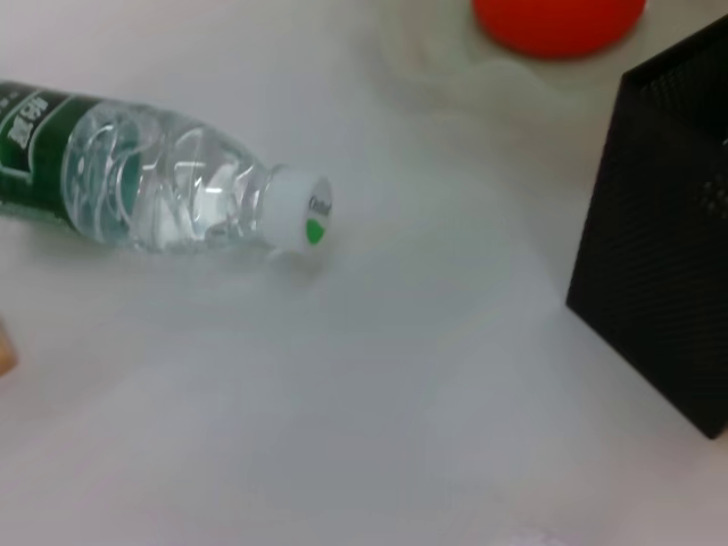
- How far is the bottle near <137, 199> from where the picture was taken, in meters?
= 0.271
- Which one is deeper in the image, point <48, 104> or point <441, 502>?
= point <48, 104>
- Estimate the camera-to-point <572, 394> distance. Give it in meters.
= 0.252
